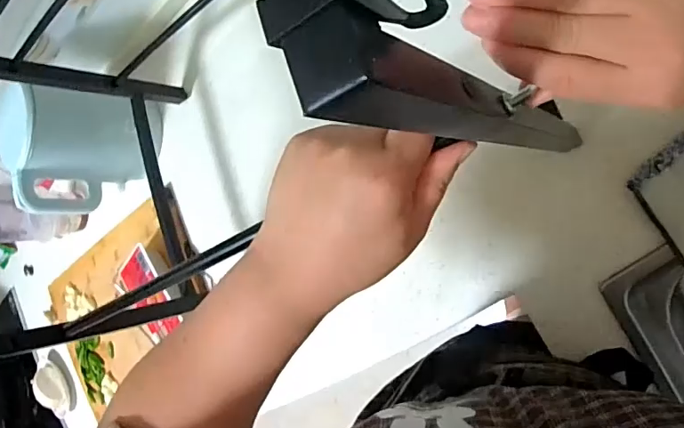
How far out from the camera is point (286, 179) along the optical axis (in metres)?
0.287

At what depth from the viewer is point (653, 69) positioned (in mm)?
188

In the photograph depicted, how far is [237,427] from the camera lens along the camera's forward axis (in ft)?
1.103

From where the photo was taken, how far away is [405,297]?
617 mm

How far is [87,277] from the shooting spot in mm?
941

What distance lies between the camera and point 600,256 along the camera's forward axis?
0.506 metres

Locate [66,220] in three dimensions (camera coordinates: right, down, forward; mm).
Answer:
(-504, 31, 906)

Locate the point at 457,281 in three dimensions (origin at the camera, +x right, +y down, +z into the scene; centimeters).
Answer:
(12.4, 7.5, 58.6)

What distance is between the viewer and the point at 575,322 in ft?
1.714

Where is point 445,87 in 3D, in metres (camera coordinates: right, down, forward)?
(0.037, -0.045, 0.190)

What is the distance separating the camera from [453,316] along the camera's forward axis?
59.5cm

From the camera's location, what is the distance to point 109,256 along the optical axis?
35.43 inches
